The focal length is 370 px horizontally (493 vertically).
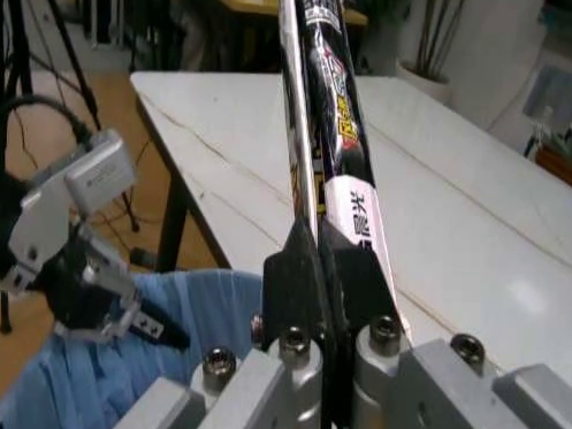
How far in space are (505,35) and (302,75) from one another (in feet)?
9.011

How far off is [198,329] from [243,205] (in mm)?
201

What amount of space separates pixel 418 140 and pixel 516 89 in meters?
1.996

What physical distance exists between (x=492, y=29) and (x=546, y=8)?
1.232ft

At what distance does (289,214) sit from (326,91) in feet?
1.159

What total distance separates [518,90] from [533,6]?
0.359m

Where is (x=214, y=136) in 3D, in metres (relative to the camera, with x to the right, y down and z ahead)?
(-0.118, -0.098, 0.620)

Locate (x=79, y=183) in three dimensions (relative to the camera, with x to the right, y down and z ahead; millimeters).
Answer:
(-136, -16, 242)

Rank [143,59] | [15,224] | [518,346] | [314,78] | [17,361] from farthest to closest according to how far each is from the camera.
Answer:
1. [143,59]
2. [17,361]
3. [518,346]
4. [15,224]
5. [314,78]

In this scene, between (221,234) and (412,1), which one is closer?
(221,234)

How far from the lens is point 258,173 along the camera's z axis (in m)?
0.571

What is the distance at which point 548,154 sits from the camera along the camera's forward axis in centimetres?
197.4

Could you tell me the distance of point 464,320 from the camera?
43.5 centimetres

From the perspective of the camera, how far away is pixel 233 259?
42.2 centimetres

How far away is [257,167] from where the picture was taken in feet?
1.907

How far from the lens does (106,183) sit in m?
0.254

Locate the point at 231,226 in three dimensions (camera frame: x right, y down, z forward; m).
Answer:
(-0.067, 0.011, 0.465)

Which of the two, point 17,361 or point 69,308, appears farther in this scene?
point 17,361

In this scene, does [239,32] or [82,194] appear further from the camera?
[239,32]

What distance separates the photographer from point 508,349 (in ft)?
1.365

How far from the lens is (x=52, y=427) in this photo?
23.6cm

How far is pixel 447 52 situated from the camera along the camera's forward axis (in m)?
2.608

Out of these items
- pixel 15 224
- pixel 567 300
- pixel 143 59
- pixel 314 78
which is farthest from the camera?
pixel 143 59
